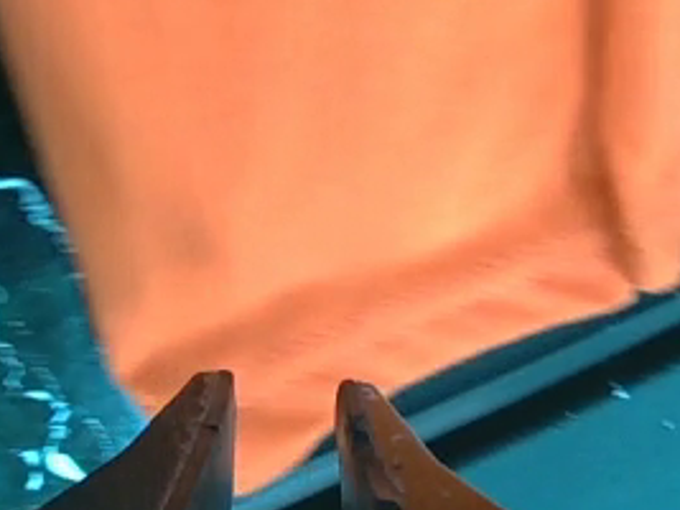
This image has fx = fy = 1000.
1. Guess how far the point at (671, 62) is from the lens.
Its depth is about 7.3 inches.
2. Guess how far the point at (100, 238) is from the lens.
Its depth is about 6.2 inches.
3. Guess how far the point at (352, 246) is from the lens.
Its depth is about 7.1 inches.
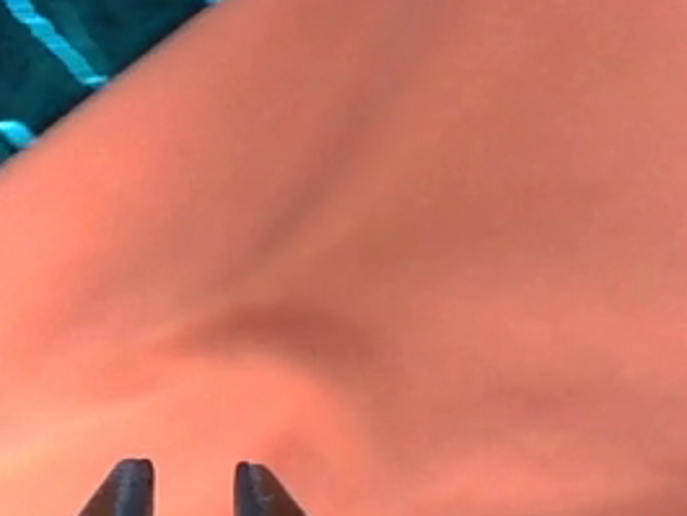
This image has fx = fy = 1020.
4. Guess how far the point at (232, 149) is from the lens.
Its depth is about 5.9 inches.
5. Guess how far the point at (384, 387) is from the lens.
Its depth is about 5.9 inches.
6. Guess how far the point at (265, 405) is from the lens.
Its depth is about 6.2 inches.
